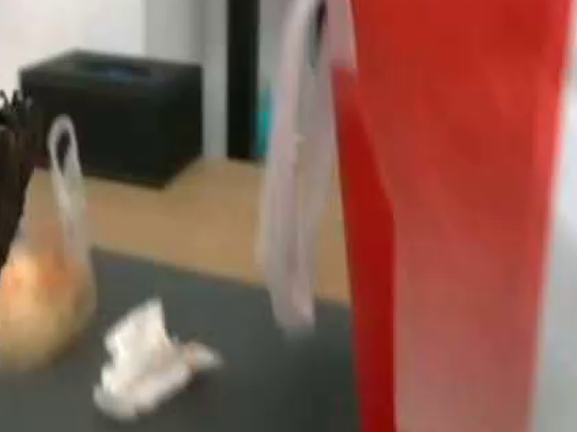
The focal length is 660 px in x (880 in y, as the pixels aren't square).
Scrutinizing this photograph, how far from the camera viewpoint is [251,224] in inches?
28.46

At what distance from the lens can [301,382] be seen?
0.52 meters

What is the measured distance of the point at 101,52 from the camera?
0.91m

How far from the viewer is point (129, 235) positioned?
0.69 metres

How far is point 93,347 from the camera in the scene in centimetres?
53.8

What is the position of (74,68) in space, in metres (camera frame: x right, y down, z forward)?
(-0.275, -0.142, 0.831)

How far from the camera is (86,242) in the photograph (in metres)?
0.54

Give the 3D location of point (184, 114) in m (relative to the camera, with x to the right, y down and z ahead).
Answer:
(-0.130, -0.095, 0.820)

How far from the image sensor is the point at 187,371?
480 mm

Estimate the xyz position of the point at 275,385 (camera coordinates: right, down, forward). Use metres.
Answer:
(-0.010, 0.095, 0.516)

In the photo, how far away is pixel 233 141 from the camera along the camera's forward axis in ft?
3.38

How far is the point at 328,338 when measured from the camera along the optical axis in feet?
1.85
